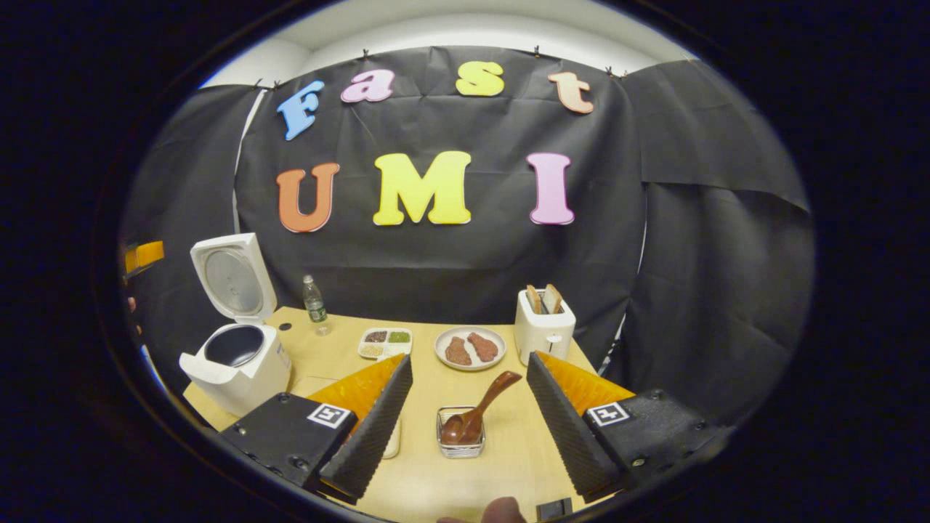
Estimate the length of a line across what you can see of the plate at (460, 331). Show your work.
Actual size ≈ 20.4 cm
Edges: (434, 348), (506, 348)
Apparent size = 506 − 434 = 72 px
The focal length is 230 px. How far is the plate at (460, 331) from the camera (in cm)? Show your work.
Distance = focal length × actual size / apparent size = 230 × 20.4 / 72 = 65.2 cm
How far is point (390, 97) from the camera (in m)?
0.691
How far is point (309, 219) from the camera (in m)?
0.773
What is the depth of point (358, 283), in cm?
85.4
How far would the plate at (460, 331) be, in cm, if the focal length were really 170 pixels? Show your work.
Distance = focal length × actual size / apparent size = 170 × 20.4 / 72 = 48.2 cm
